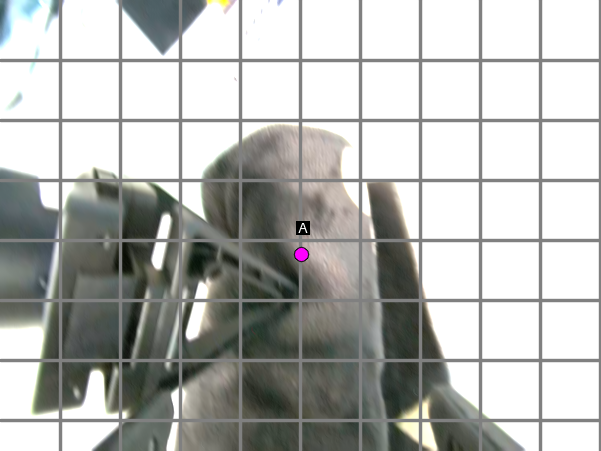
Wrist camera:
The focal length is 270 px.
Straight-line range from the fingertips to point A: 0.069 metres.
